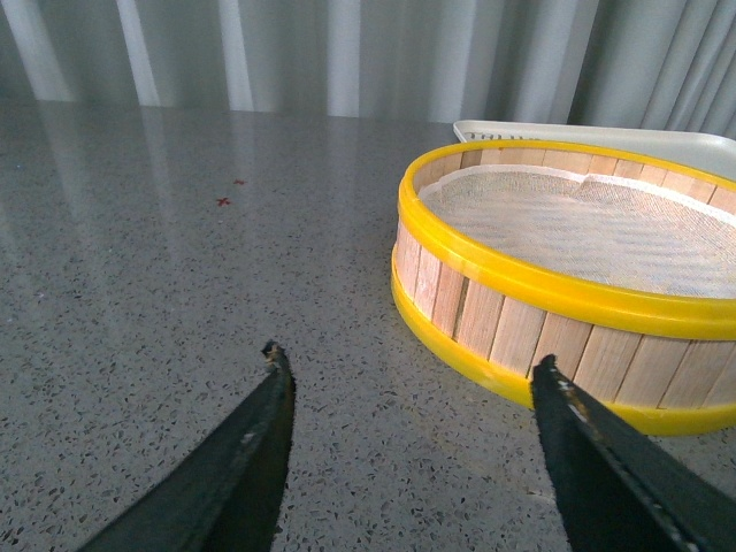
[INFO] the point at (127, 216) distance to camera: 0.356 m
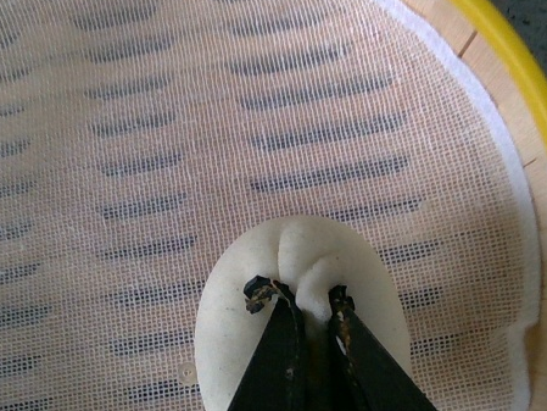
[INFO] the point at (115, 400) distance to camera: 0.135 m
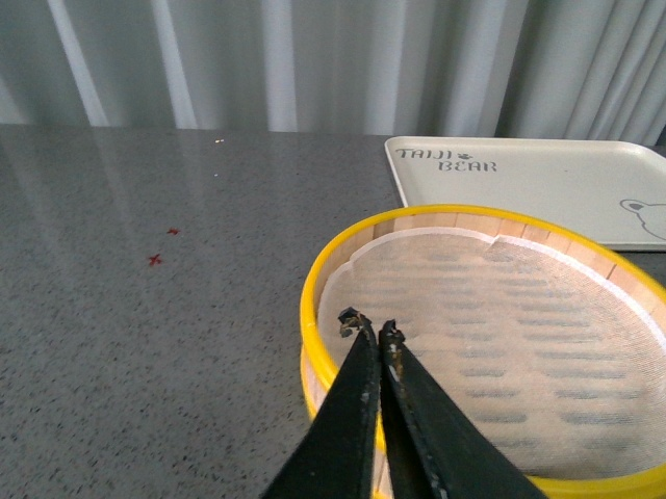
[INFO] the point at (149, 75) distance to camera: 0.622 m
